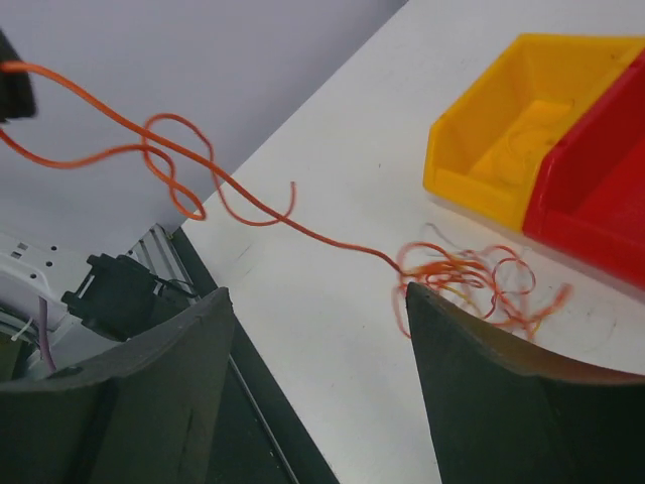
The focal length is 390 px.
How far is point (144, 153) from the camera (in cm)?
71.2
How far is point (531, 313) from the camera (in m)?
0.32
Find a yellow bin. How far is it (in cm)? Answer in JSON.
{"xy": [489, 143], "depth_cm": 43.1}
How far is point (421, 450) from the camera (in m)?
0.30
